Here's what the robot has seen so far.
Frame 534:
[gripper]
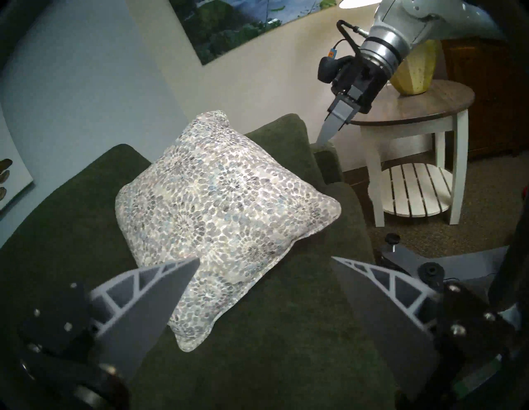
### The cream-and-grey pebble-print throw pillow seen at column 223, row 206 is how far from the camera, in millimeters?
353 mm

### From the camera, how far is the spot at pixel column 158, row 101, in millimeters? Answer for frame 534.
1320 mm

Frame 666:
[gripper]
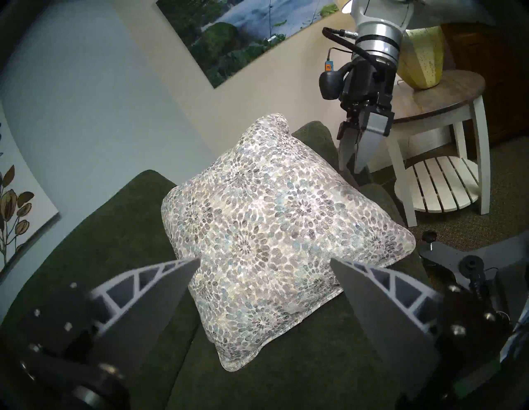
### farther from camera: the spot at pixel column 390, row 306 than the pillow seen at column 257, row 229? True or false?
false

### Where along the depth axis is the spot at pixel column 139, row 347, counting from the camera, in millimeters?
66 mm

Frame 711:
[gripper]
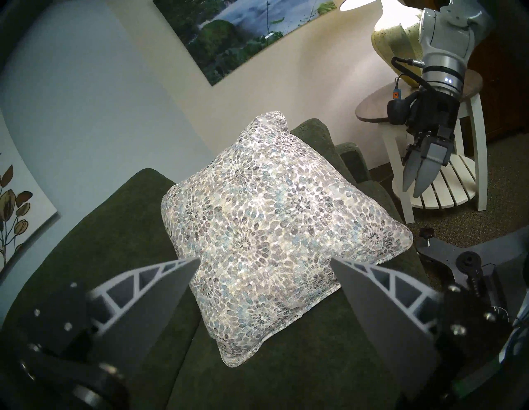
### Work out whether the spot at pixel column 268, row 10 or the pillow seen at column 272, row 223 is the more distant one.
the spot at pixel column 268, row 10

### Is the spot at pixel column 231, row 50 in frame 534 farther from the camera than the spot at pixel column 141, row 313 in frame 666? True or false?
true

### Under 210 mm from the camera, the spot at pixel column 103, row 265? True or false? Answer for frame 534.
false

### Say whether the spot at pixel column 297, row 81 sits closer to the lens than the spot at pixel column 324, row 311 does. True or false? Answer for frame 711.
false

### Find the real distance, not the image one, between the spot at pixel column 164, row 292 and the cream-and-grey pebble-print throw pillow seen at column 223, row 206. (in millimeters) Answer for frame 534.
274 mm

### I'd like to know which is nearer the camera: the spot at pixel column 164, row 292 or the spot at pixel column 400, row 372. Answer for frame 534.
the spot at pixel column 400, row 372

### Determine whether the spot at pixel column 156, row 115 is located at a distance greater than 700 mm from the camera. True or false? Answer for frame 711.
true

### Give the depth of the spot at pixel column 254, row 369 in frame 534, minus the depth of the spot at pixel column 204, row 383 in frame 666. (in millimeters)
-72 mm

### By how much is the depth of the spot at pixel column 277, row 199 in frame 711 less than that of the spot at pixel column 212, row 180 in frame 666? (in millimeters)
57 mm

